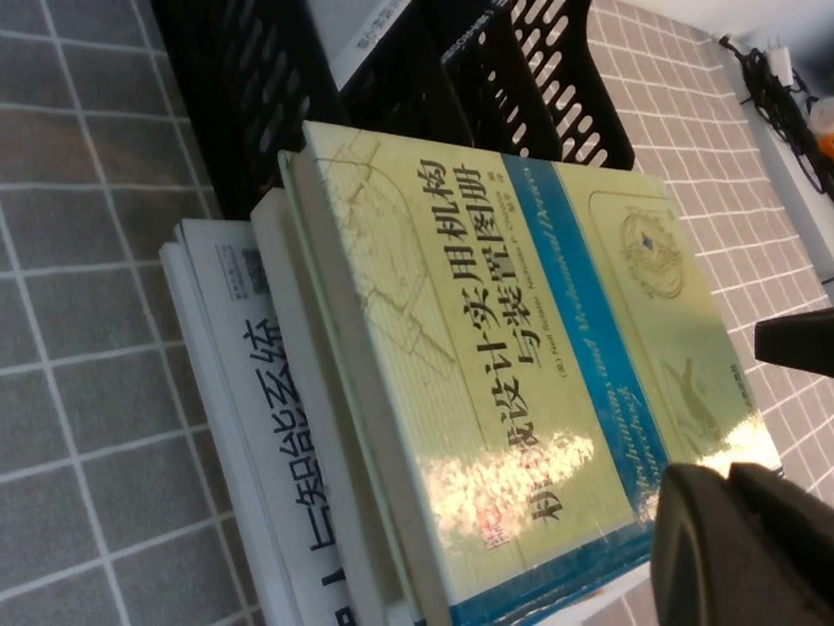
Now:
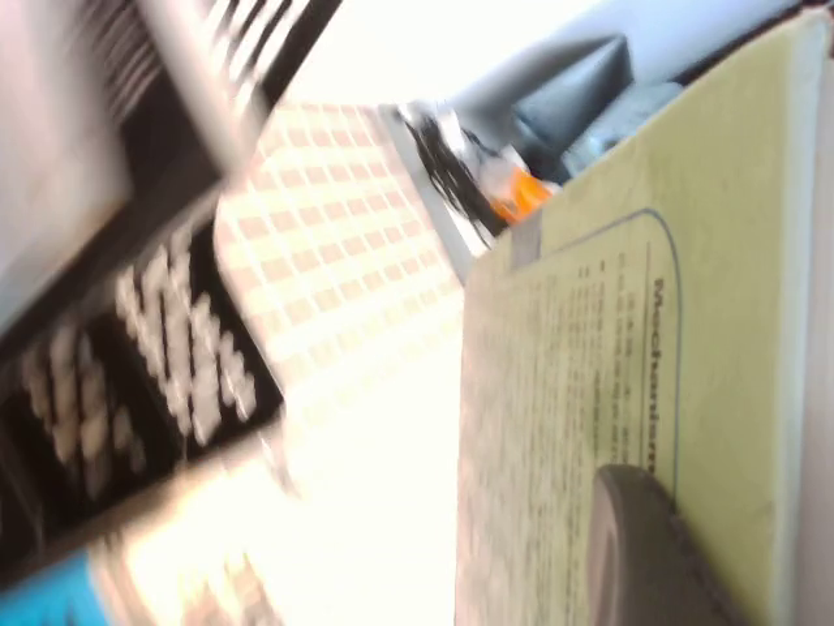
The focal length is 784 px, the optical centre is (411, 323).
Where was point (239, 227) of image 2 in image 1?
hidden
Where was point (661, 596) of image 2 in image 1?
on the gripper
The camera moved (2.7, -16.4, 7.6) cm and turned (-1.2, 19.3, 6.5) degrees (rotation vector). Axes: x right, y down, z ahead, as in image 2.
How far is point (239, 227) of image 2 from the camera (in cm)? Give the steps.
Match in image 1: hidden, so can't triangulate
Estimated depth ≈ 74.1 cm
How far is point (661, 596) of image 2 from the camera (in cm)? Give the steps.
Match in image 1: it moves with the camera, so can't triangulate
Estimated depth ≈ 7.6 cm
